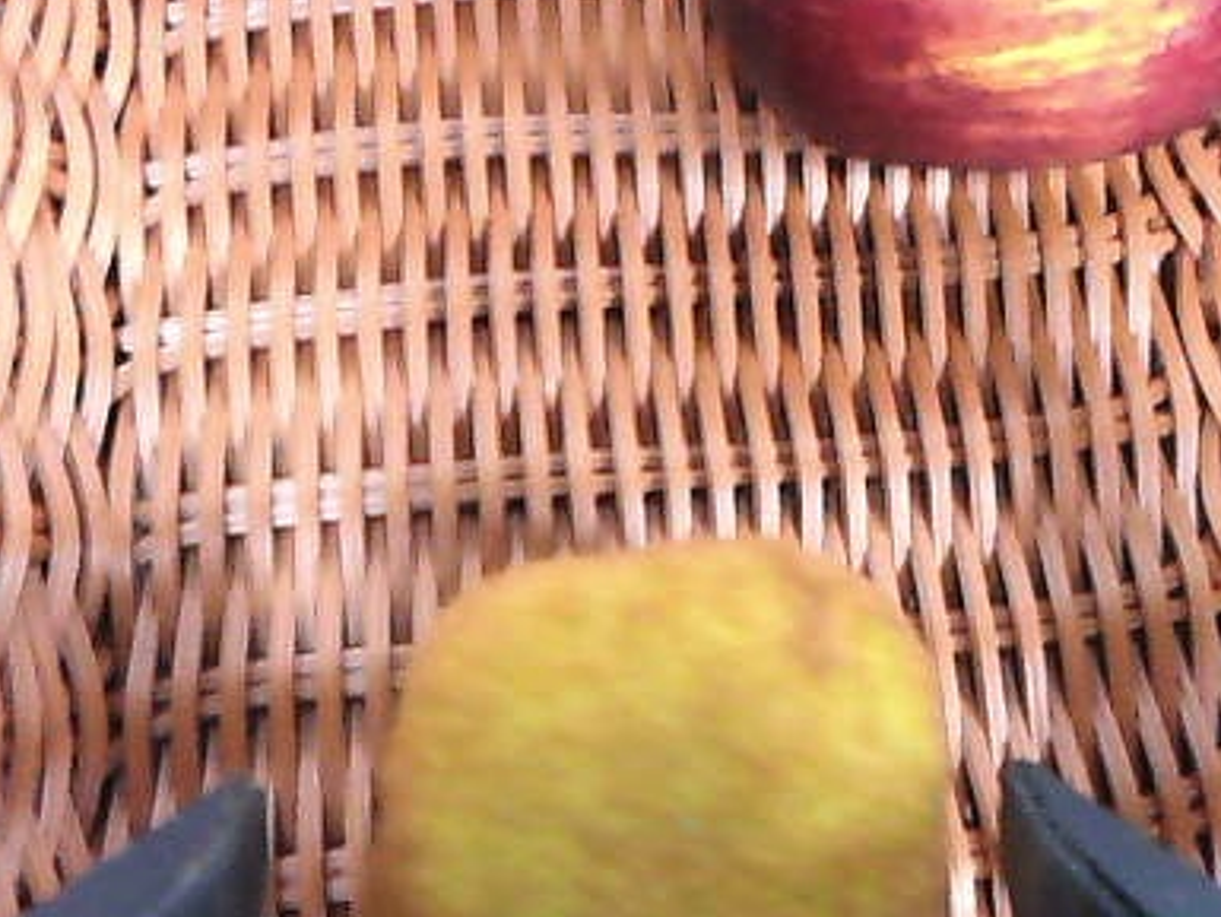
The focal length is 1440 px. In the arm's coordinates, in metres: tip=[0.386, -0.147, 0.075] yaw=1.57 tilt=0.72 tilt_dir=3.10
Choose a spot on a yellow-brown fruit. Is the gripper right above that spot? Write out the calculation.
Yellow-brown fruit: pixel (651, 896)
Spot straight below the gripper: (650, 811)
Error right in the image: about -0.001 m
Error up in the image: about -0.008 m
Image right, in the arm's axes = (cos(yaw), sin(yaw)) = (cos(1.57), sin(1.57)) = (0.001, 1.000)
Image up, in the arm's axes = (-sin(yaw), cos(yaw)) = (-1.000, 0.001)
Move = error right * image right + error up * image up = -0.001 * (0.001, 1.000) + (-0.008) * (-1.000, 0.001) = (0.008, -0.001) m
New position = tip + move = (0.386, -0.147) + (0.008, -0.001) = (0.394, -0.148) m
Length of the move = sqrt(0.008^2 + (-0.001)^2) = 0.008 m
Lined up (within 0.02 m)? 0.008 < 0.02, so yes
